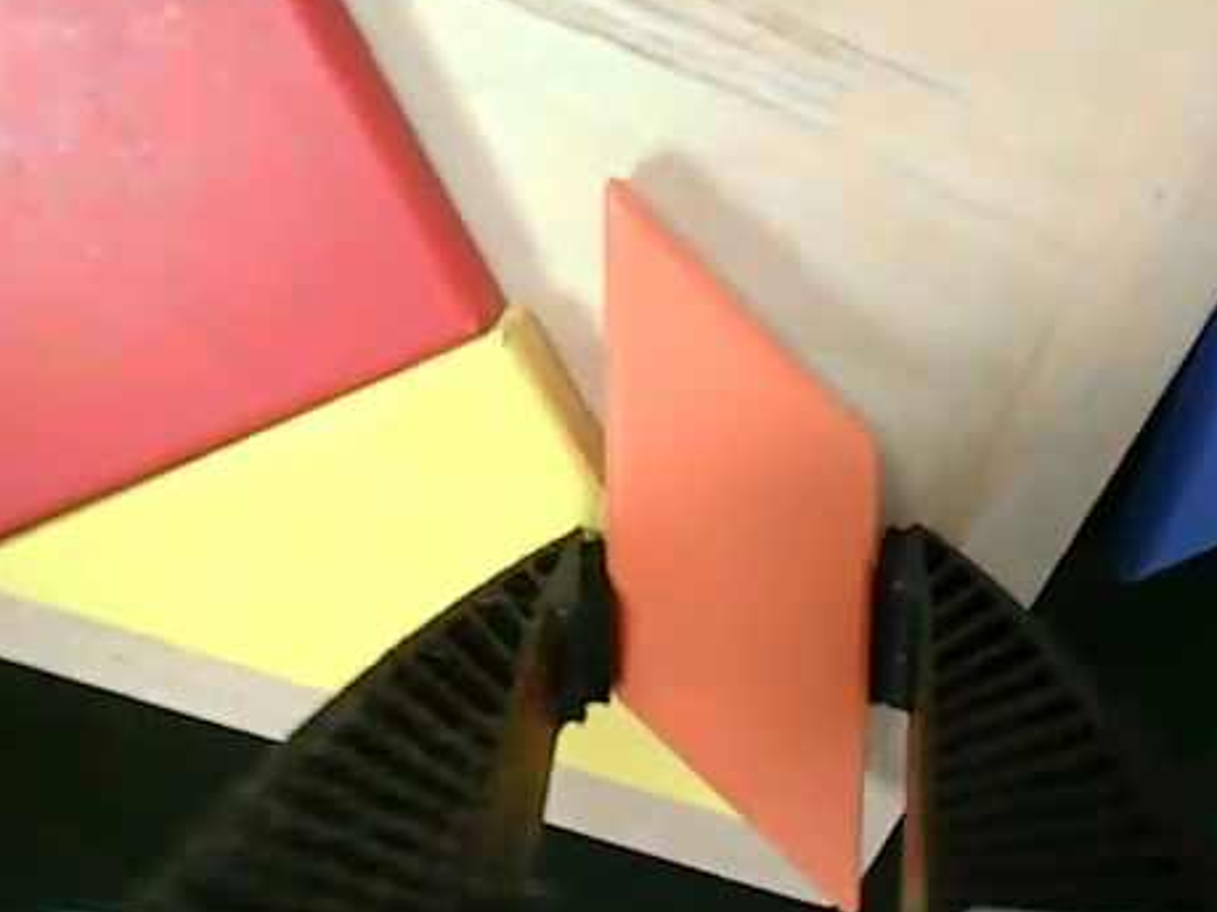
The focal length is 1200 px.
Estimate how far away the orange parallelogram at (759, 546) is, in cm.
12.0
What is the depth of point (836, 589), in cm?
12.1
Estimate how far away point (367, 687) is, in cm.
10.2
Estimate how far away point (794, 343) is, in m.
0.120
